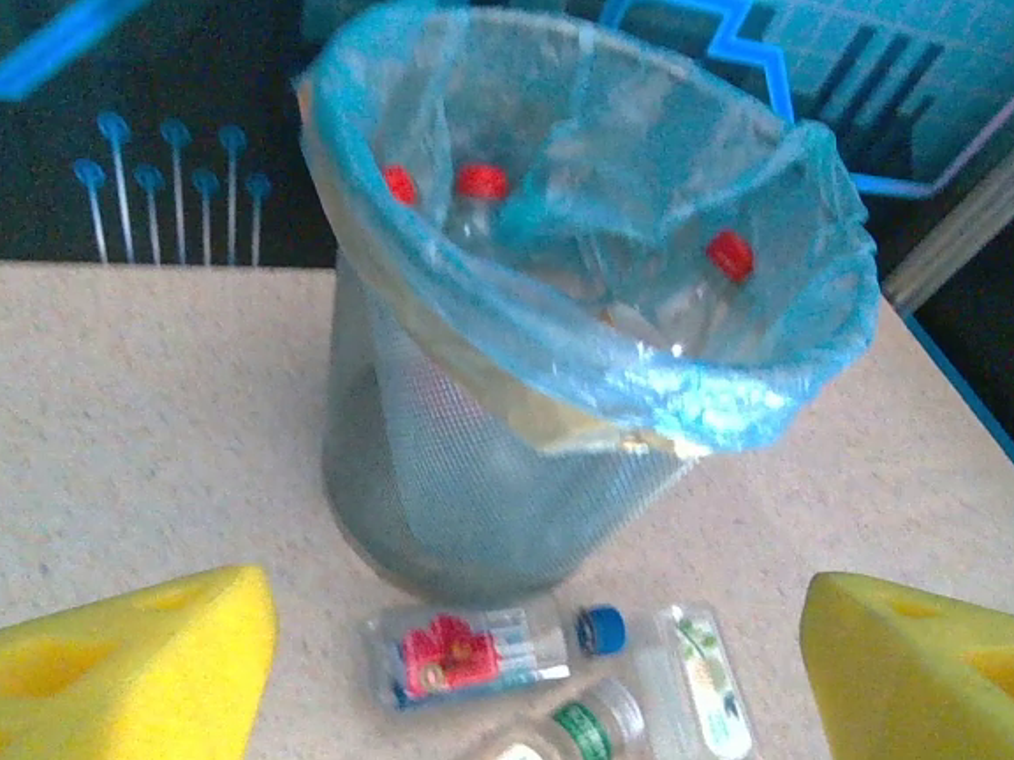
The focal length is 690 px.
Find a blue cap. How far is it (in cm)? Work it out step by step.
Pixel: (602, 635)
Edge pixels: (576, 630), (625, 630)
Size in pixels = 625 - 576 = 49 px
Real size: about 3.1 cm
Depth = focal length * real size / size in pixels = 690 * 3.1 / 49 = 43.7 cm
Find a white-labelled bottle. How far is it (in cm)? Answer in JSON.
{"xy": [587, 734], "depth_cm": 37.5}
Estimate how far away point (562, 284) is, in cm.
43.6
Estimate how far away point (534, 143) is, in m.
0.41
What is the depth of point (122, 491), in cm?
42.5
